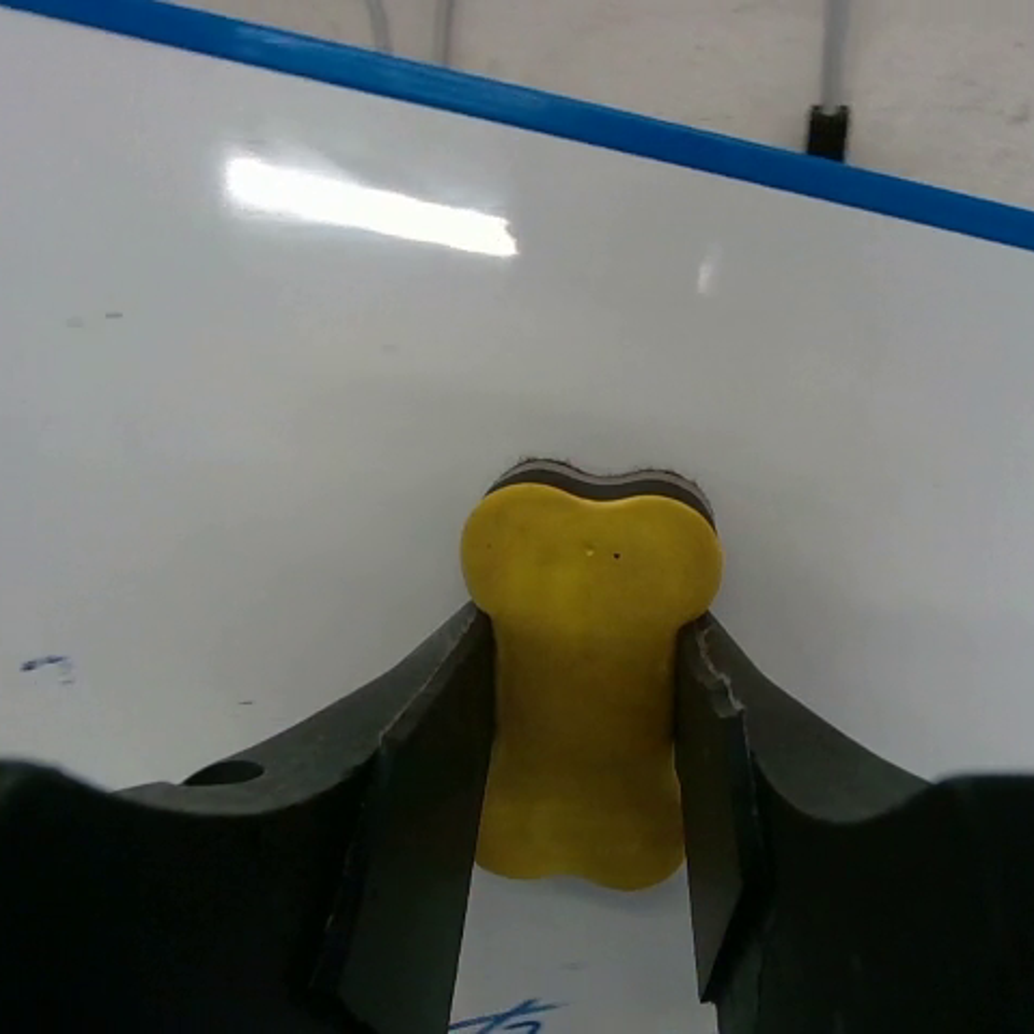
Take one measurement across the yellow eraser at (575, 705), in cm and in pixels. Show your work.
Real size ≈ 6.8 cm
Endpoints: (558, 875), (600, 476)
Size in pixels = √((600 - 558)² + (875 - 476)²) = 401 px
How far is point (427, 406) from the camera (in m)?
0.153
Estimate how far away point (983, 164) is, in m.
0.285
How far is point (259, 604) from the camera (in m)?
0.157
